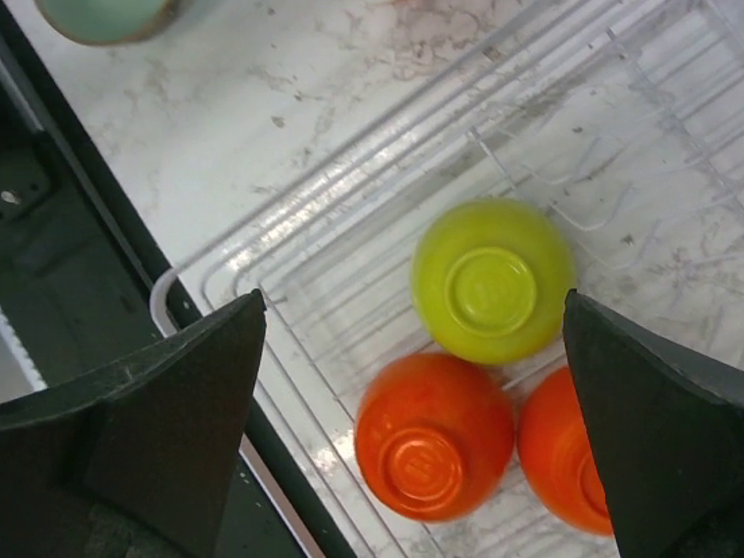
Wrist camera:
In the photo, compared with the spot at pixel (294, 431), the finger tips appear higher.
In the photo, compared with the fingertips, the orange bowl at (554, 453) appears lower.
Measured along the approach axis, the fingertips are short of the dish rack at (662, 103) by 225 millimeters.
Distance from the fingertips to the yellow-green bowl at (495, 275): 156 millimeters.
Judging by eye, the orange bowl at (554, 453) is 312 millimeters from the camera.
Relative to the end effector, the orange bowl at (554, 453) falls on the right.
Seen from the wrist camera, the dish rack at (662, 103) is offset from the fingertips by 173 millimeters right.
